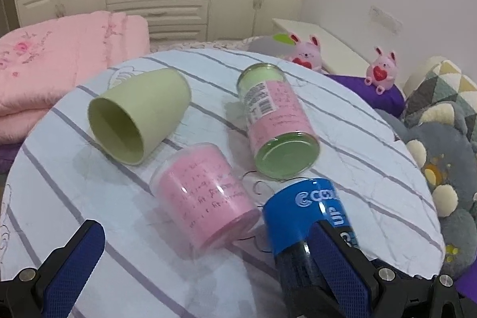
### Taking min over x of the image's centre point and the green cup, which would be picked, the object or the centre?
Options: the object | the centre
the object

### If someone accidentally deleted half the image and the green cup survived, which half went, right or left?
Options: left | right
right

